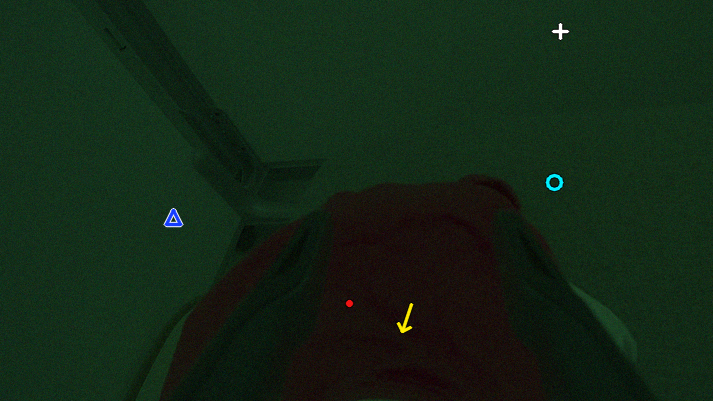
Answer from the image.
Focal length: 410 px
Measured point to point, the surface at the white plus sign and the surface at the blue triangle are 64 centimeters apart.
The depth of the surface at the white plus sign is 53 centimeters.
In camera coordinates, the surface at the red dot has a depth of 19 centimeters.
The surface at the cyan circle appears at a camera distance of 31 centimeters.
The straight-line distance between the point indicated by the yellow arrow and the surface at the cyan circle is 21 centimeters.
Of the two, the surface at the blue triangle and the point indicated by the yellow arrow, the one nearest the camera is the point indicated by the yellow arrow.
